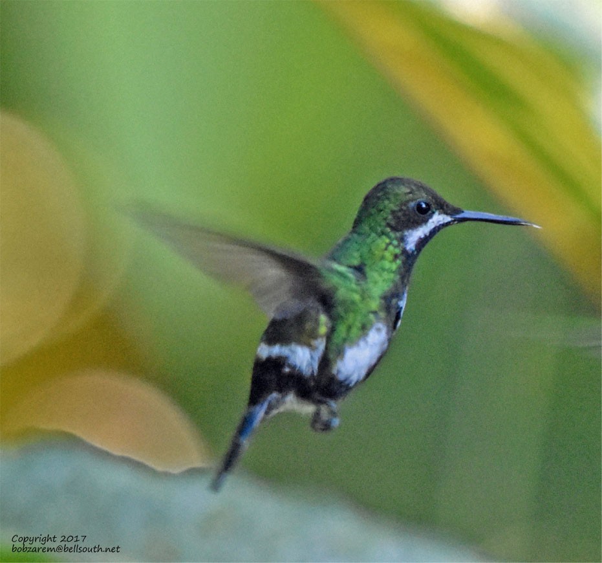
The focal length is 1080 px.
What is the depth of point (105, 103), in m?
0.210
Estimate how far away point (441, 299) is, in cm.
22.7
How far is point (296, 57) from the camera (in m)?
0.218
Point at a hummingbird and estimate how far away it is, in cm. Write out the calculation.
Location: (321, 299)
Endpoints: (211, 484), (444, 199)
Apparent size = sqrt((444 - 211)^2 + (484 - 199)^2) = 368 px
True size: about 6.0 cm
Depth = focal length * true size / apparent size = 1080 * 6.0 / 368 = 17.6 cm
